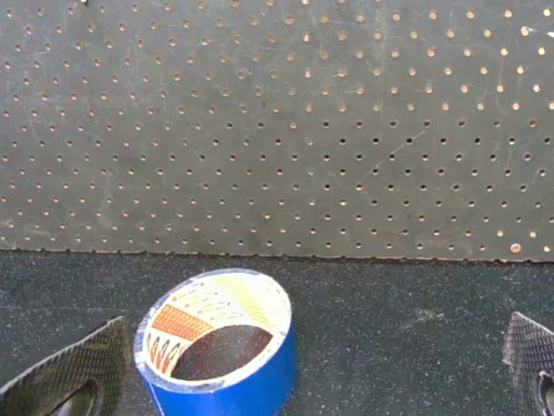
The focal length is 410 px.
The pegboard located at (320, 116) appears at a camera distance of 12 inches.
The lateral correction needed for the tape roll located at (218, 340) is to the left.
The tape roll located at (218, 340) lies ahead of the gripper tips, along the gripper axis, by 5 inches.
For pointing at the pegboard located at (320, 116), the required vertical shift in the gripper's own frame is down.
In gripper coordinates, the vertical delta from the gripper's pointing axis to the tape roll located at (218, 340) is 6 inches down.
